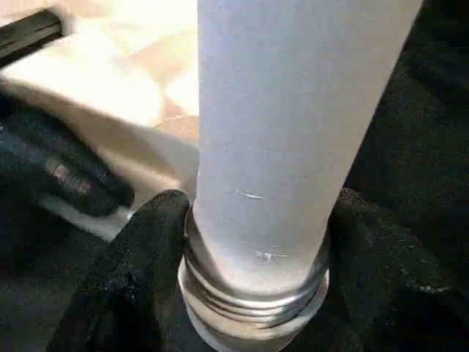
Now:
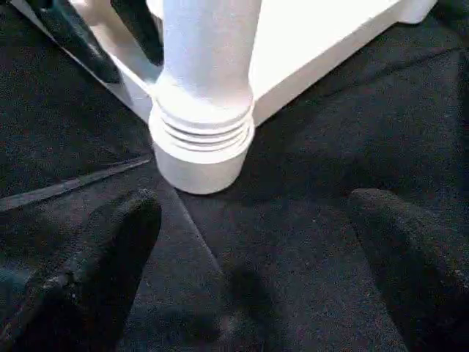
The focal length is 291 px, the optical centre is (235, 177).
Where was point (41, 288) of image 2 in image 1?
on the gripper
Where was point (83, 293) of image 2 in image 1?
on the gripper
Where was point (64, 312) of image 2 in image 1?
on the gripper
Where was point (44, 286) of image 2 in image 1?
on the gripper
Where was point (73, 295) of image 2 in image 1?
on the gripper
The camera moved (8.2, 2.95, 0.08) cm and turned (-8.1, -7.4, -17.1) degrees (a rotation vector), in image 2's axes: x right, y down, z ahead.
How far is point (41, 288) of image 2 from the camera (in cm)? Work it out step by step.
In image 1: it moves with the camera, so can't triangulate
Depth ≈ 5.7 cm
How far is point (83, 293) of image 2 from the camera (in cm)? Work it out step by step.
In image 1: it moves with the camera, so can't triangulate
Depth ≈ 6.1 cm
